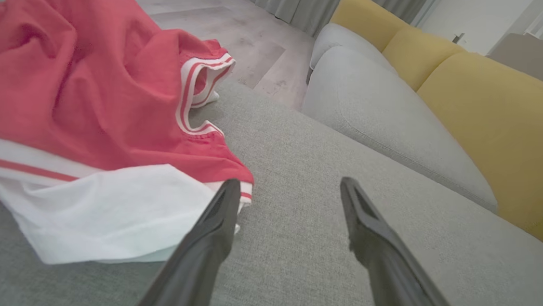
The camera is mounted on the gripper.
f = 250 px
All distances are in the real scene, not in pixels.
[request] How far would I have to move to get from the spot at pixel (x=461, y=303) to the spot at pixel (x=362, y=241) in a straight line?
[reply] 23 cm
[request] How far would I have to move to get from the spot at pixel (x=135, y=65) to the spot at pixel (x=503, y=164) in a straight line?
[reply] 101 cm
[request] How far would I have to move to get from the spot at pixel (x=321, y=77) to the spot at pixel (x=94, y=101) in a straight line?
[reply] 99 cm
